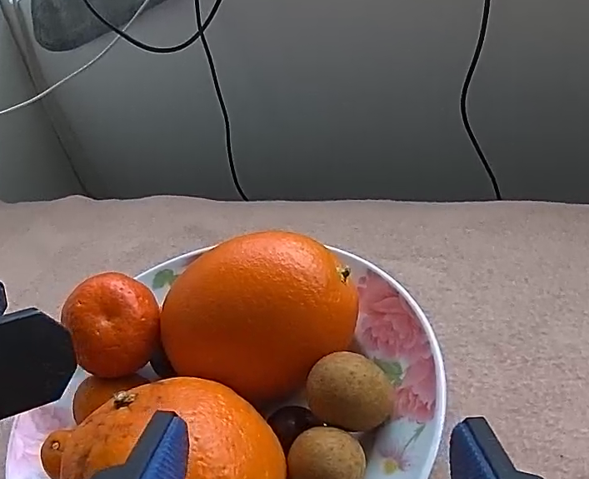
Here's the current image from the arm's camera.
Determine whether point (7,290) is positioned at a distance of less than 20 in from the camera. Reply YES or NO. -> YES
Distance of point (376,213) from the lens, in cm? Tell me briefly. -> Measured from the camera, point (376,213) is 30.1 cm away.
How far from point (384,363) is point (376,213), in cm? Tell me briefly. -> distance from point (376,213) to point (384,363) is roughly 13.1 cm
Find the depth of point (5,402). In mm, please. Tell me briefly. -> Point (5,402) is at a depth of 85 mm.
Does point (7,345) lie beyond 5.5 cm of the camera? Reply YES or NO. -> YES
